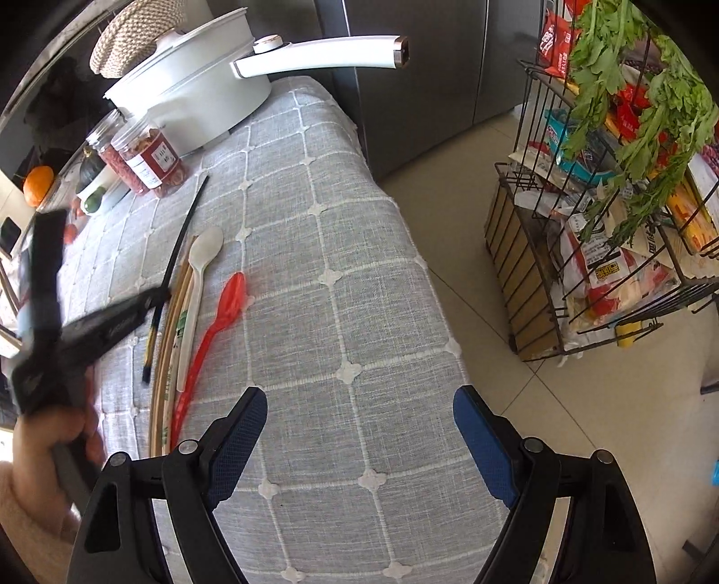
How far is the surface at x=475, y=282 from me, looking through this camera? The surface at x=475, y=282 sits about 50.8 cm away.
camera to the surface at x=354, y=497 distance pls Its depth is about 14.4 cm.
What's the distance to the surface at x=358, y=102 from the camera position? Roughly 37.1 cm from the viewpoint.
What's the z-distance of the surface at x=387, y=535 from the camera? Somewhere near 13.1 cm.
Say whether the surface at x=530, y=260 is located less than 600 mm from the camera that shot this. yep
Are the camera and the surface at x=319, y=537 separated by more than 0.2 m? nope
